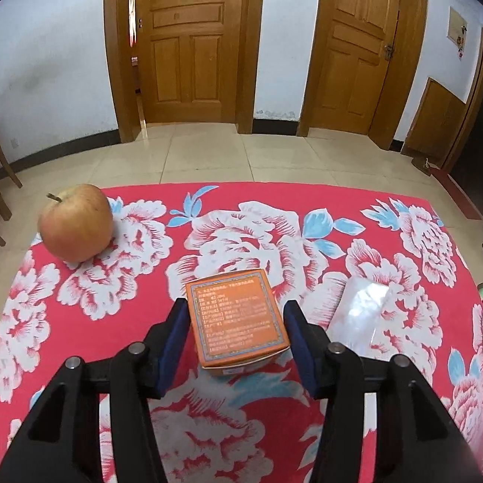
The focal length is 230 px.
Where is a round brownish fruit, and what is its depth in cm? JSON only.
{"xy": [74, 225], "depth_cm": 13.9}
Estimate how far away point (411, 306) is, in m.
0.16
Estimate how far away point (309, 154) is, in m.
1.42
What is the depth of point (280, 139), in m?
1.53
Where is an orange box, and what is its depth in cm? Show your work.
Pixel: (237, 326)
Opposite edges: (193, 333), (279, 311)
Apparent size = √((279 - 193)² + (333 - 311)²) = 89 px
Actual size ≈ 4.4 cm
Distance from the camera = focal length × actual size / apparent size = 230 × 4.4 / 89 = 11.4 cm
